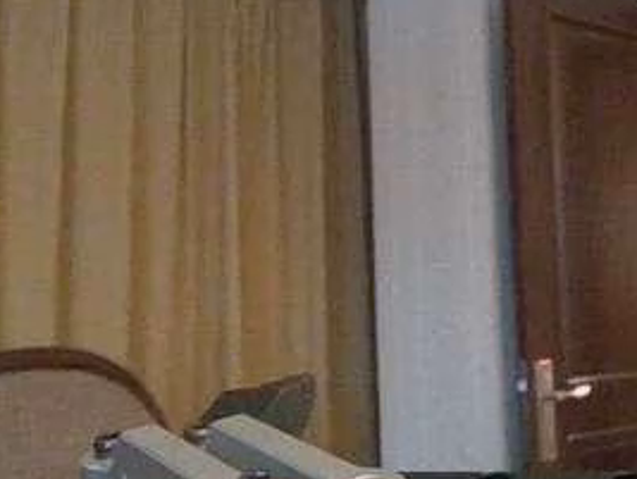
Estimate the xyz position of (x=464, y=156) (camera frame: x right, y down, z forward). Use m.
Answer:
(0.378, -0.216, 2.405)

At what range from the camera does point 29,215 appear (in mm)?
2450

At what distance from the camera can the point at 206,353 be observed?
276.6 cm

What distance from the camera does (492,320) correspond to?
2.31 m

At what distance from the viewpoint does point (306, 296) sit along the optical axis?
2.98 metres

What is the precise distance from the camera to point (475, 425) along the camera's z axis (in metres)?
2.34

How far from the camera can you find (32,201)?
96.52 inches

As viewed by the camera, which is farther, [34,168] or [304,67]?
[304,67]

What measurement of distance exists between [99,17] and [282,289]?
3.110ft

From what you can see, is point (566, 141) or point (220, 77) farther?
point (220, 77)

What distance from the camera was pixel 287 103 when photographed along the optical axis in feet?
9.91

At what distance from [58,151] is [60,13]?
36.2cm

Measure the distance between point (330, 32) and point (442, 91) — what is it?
77.7cm

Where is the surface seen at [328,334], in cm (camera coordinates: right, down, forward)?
(4.0, 29.3, 299.0)

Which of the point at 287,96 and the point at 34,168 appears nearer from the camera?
the point at 34,168

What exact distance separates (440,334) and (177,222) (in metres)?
0.81

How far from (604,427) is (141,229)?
132.3 cm

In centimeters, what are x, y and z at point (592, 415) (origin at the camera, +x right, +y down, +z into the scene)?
(67.6, 43.8, 227.2)

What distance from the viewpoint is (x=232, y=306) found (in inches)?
109.34

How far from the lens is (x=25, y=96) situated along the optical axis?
8.071 ft

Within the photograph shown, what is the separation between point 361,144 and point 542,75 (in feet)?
3.07
